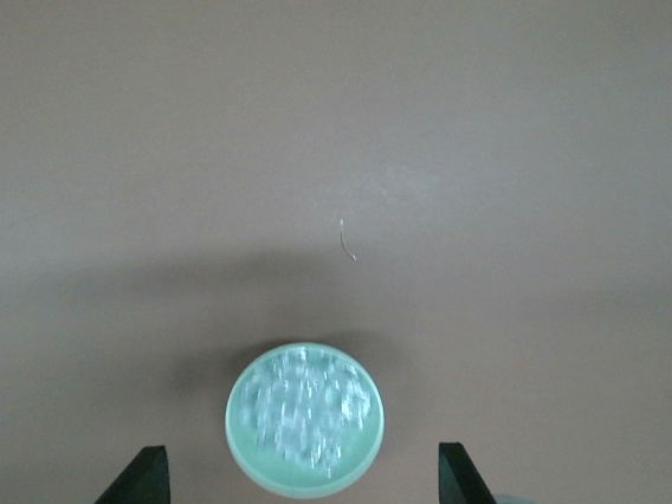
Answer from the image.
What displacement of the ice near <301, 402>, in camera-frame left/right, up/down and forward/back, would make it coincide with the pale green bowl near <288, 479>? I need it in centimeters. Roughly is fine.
1 to the left, 7 down, 0 forward
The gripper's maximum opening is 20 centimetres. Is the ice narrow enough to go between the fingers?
yes
